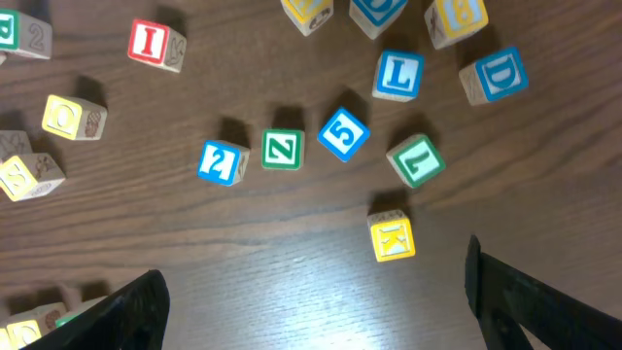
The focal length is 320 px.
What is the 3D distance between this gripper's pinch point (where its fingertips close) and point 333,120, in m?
0.163

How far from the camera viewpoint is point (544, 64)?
0.251 meters

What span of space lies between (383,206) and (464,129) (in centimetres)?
9.2

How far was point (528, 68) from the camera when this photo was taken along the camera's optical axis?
0.252 m

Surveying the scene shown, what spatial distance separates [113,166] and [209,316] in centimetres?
16.5

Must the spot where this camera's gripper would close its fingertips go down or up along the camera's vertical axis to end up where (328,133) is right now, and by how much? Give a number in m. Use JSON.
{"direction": "up", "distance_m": 0.065}

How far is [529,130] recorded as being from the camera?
0.845 feet

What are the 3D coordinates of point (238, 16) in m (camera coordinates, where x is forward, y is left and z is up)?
(0.264, 0.058, 0.133)

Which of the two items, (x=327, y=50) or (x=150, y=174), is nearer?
(x=327, y=50)

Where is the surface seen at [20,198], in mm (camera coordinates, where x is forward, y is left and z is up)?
(268, 246, -22)

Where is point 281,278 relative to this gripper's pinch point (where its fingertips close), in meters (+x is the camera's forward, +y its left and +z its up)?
(0.193, 0.024, -0.061)

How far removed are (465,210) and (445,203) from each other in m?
0.018

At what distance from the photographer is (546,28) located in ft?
0.815

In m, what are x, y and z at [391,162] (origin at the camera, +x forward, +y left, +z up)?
(0.265, -0.070, 0.009)

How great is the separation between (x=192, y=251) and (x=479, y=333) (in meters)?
0.270

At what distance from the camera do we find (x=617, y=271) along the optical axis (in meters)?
0.264

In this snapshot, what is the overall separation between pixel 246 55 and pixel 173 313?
248mm

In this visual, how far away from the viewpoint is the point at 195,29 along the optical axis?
26.8 centimetres

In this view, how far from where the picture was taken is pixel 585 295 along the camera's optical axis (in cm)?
26.9

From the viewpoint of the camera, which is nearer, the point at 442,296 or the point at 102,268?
the point at 442,296

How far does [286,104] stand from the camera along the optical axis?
0.269 m

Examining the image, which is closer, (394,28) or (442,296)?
(394,28)

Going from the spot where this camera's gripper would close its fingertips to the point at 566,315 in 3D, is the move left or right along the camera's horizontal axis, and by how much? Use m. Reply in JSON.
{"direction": "right", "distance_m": 0.049}

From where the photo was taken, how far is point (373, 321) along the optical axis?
11.24 inches
